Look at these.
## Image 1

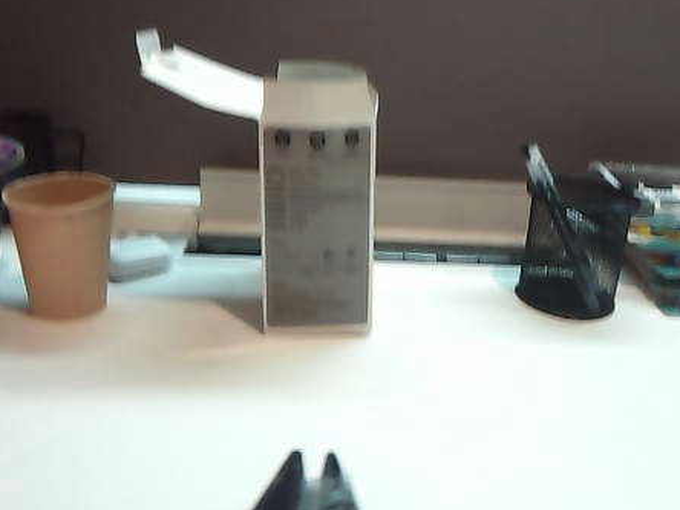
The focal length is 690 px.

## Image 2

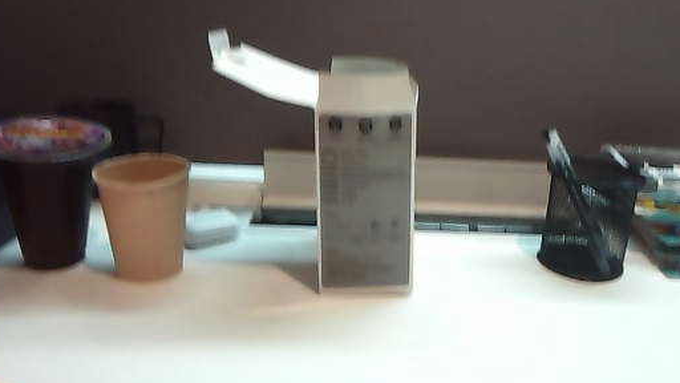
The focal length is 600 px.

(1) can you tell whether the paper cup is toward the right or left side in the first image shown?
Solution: Left
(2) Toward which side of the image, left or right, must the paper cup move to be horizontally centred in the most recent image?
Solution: Right
